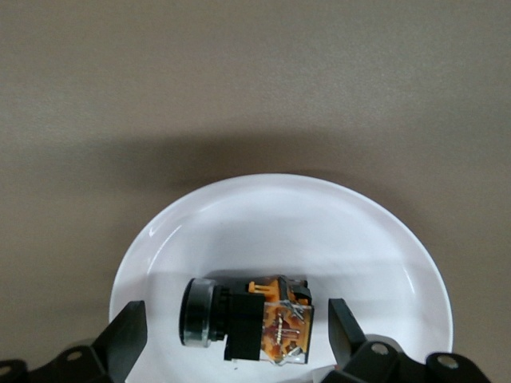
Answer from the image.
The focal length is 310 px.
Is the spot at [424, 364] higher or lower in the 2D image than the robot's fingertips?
Lower.
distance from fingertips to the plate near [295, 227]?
52 millimetres.
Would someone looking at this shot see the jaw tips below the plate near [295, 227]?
Yes.
